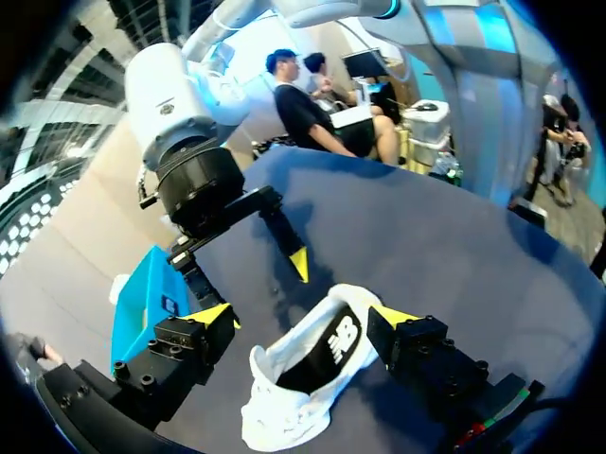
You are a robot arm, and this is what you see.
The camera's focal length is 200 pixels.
Q1. The spot at pixel (285, 343) further away than the spot at pixel (325, 99)?
A1. nope

Q2. is the spot at pixel (218, 317) behind the spot at pixel (317, 223) depth-wise
A2. nope

Q3. How far away from the viewer does the spot at pixel (425, 288) sit? Give it in cm. Answer in a sentence.
A3. The distance from the camera to the spot at pixel (425, 288) comes out to 24.9 centimetres.

Q4. How far away does the spot at pixel (307, 196) sit from the point where this was shot? Give it in cm. Answer in a sentence.
A4. The range from the camera to the spot at pixel (307, 196) is 53.1 centimetres.

Q5. What is the direct line distance between the spot at pixel (218, 317) and the spot at pixel (307, 196)? Give it in cm. Answer in a sentence.
A5. Going straight from the spot at pixel (218, 317) to the spot at pixel (307, 196) covers 46.4 centimetres.

Q6. Report the depth value at the spot at pixel (442, 223). Give it in cm. Answer in a sentence.
A6. The spot at pixel (442, 223) appears at a camera distance of 29.3 centimetres.

Q7. If you measured straight from the spot at pixel (285, 343) to the spot at pixel (442, 223) with a ruler, what would you get? Give it in cm. Answer in a sentence.
A7. The distance of the spot at pixel (285, 343) from the spot at pixel (442, 223) is about 31.9 centimetres.

Q8. Using depth, how far is the spot at pixel (325, 99) from the spot at pixel (425, 288)? Give it in cm. Answer in a sentence.
A8. As the crow flies, the spot at pixel (325, 99) to the spot at pixel (425, 288) is 167.3 centimetres.

